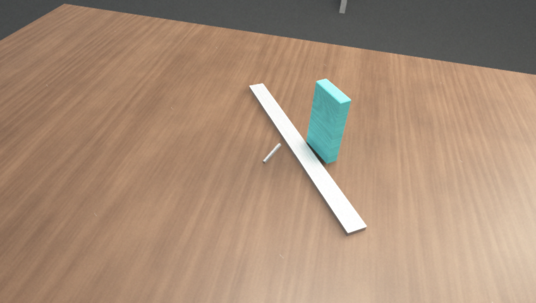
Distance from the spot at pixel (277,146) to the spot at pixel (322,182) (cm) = 7
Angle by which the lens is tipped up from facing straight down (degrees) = 48
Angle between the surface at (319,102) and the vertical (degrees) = 0
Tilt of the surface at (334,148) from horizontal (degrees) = 90
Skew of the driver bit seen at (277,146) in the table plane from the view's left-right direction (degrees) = 60
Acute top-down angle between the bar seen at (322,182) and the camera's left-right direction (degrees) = 68
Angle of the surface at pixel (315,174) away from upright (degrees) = 90
